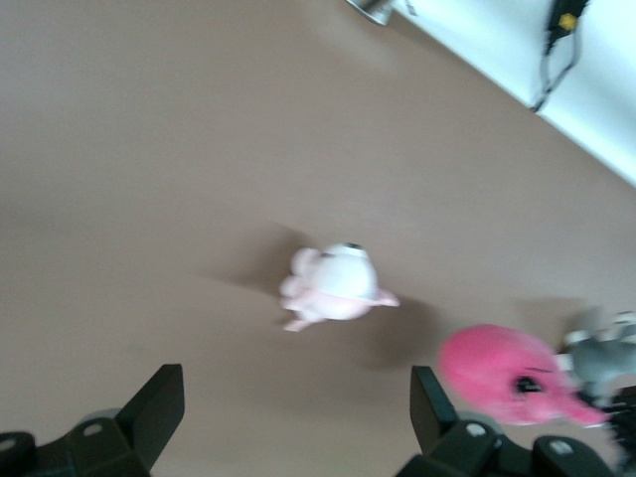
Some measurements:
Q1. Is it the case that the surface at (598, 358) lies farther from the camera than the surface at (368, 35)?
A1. Yes.

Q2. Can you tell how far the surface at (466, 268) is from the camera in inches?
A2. 31.4 inches.

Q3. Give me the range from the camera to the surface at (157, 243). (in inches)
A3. 23.0 inches.

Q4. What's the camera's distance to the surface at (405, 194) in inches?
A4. 28.2 inches.

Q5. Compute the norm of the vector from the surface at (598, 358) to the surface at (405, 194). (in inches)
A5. 24.5 inches.

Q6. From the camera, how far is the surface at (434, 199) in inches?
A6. 29.1 inches.

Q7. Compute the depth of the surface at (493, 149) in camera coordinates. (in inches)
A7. 30.2 inches.

